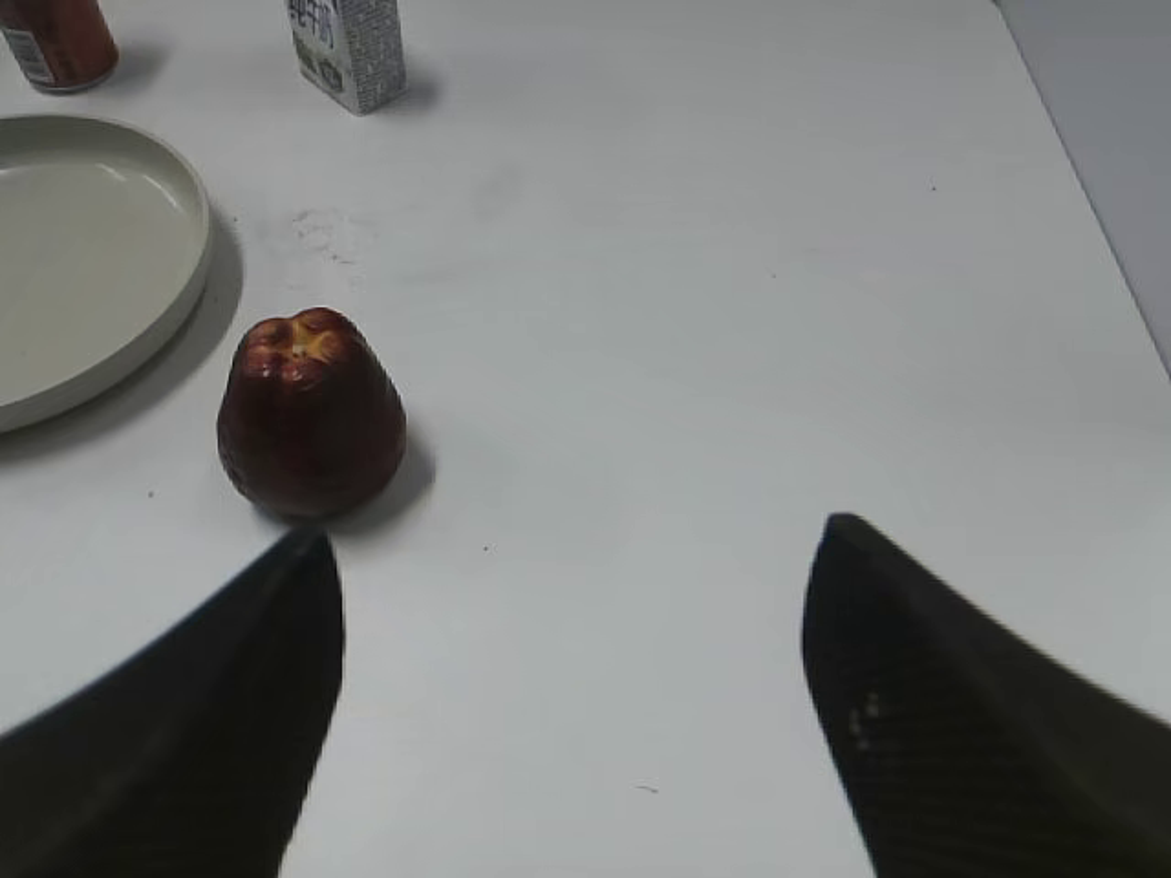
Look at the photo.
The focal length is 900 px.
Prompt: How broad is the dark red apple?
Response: 69 millimetres

